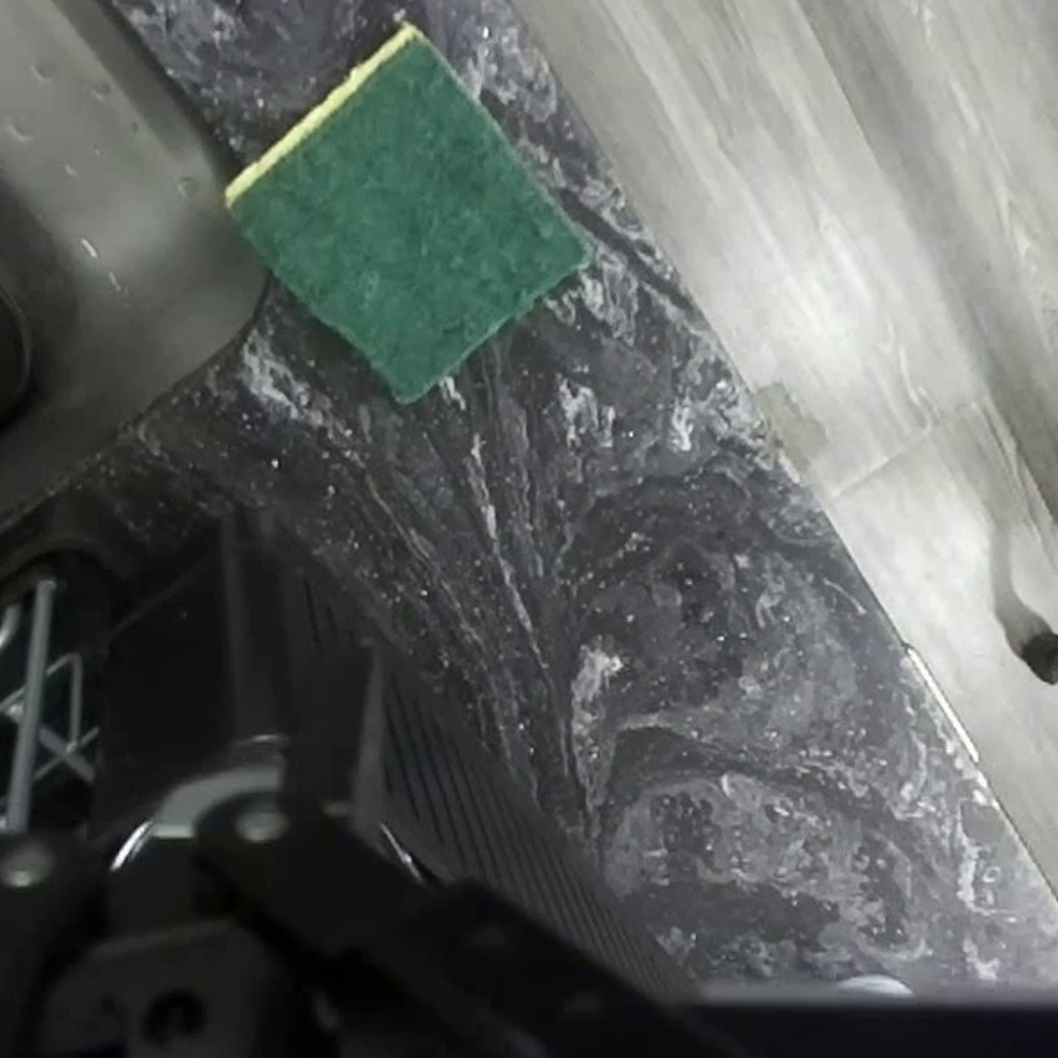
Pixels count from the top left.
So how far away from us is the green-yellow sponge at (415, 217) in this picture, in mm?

Around 361 mm.

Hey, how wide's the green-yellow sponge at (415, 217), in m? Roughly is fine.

Around 0.07 m.

